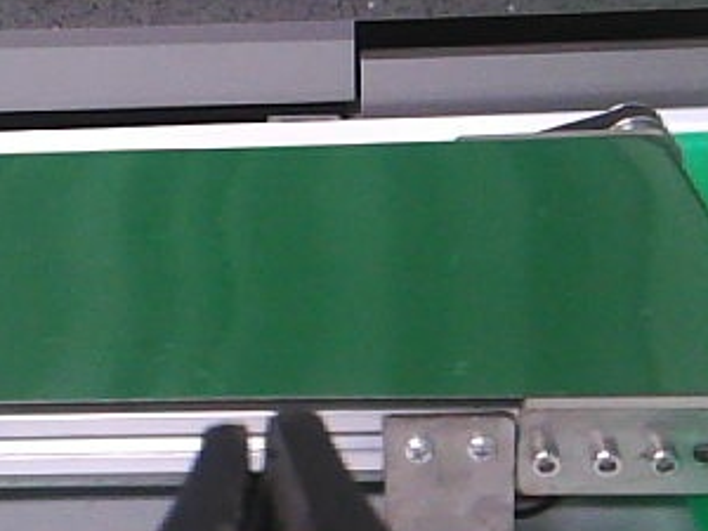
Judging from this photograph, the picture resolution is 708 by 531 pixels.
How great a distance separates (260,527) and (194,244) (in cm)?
28.4

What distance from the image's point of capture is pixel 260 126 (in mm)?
620

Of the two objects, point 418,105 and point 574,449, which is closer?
point 574,449

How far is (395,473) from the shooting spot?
12.11 inches

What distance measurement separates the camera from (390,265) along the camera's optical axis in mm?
359

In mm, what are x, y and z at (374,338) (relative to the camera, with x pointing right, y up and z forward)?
(5, -20, 326)

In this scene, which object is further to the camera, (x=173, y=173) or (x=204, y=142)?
(x=204, y=142)

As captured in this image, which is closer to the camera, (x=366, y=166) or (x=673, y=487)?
(x=673, y=487)

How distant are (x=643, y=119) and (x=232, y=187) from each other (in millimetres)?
158

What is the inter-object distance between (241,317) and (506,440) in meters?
0.083

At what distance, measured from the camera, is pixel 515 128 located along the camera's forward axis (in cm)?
60.7

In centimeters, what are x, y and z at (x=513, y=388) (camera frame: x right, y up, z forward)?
(4.1, -3.1, 30.6)

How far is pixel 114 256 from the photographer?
0.366 metres

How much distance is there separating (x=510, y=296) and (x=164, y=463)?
0.364ft

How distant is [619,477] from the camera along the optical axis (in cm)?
30.3

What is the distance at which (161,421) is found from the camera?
301 millimetres

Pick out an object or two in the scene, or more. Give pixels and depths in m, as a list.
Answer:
- metal bracket (454, 501): 0.313 m

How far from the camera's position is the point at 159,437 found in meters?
0.304
